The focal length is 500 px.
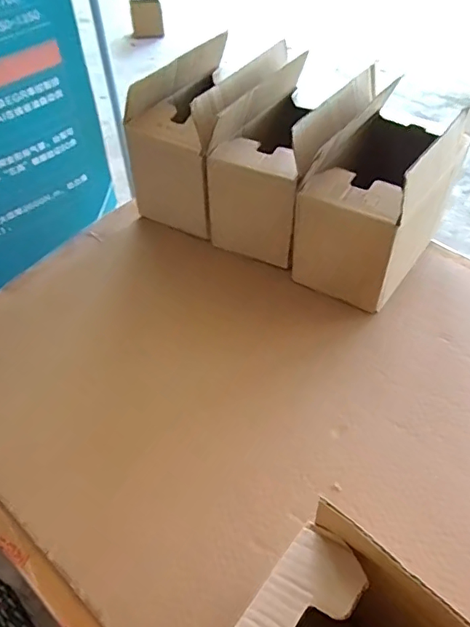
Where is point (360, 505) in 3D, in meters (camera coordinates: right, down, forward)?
(0.132, 0.201, 0.526)

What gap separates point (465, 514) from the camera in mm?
514

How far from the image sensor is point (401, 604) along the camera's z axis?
31.4 cm

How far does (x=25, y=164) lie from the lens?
3.048 ft

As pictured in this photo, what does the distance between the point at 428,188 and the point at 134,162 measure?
0.414 metres

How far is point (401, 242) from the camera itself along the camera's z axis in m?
0.625

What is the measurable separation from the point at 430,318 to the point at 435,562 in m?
0.315

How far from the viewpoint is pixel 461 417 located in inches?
23.29

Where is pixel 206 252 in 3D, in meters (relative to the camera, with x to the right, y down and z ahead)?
(-0.045, -0.095, 0.777)

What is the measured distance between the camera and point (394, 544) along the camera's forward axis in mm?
498

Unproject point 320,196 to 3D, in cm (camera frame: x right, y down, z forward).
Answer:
(10.3, -14.2, 60.4)

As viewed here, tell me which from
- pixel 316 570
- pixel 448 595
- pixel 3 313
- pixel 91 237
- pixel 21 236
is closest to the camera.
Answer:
pixel 316 570

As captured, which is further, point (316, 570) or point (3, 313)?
point (3, 313)

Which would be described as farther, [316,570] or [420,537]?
[420,537]

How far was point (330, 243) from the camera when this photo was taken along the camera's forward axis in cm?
70.4

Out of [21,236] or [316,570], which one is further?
[21,236]

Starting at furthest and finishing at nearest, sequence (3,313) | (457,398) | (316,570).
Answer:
(3,313) → (457,398) → (316,570)

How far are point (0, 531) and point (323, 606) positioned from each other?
1.220ft

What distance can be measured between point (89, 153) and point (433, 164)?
0.708m

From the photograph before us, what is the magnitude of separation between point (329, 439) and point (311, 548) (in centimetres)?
24.8

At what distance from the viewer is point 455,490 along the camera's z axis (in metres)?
0.532

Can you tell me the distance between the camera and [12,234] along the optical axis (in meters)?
0.994

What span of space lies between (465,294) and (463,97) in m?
2.176
